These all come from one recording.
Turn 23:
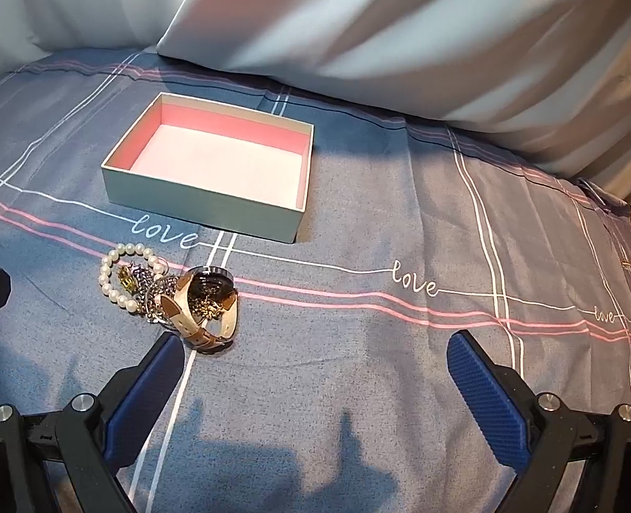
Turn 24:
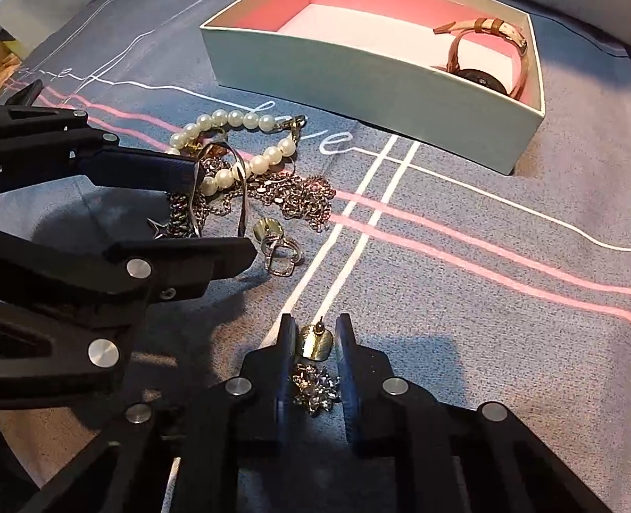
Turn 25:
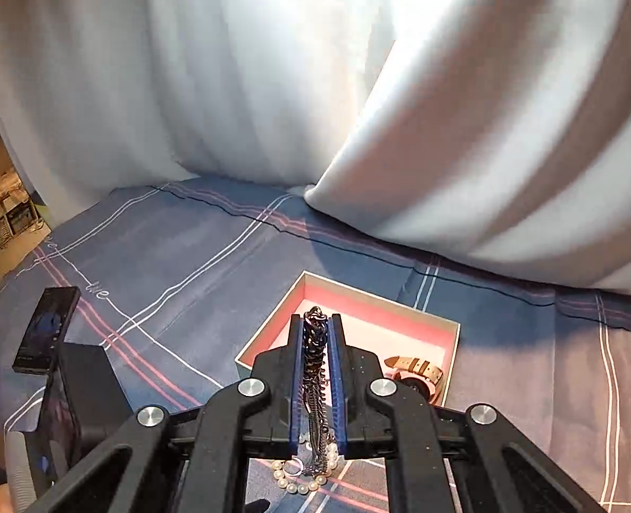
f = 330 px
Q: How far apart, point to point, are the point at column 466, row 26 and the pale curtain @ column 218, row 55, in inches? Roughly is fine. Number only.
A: 14
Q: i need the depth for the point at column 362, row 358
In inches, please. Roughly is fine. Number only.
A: 4
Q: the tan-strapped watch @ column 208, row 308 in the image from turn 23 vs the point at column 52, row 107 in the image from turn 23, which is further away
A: point at column 52, row 107 in the image from turn 23
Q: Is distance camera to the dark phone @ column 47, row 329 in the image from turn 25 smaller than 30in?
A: yes
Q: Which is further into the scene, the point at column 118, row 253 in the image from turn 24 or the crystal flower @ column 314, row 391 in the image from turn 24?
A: crystal flower @ column 314, row 391 in the image from turn 24
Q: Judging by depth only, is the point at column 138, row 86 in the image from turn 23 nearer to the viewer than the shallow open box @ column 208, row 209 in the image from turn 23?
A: no
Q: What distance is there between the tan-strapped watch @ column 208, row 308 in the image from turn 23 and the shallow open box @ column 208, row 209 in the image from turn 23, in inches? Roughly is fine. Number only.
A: 4
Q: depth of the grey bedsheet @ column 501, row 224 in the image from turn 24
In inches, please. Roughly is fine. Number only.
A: 6
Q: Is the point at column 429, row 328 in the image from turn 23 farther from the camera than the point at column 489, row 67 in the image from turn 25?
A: yes
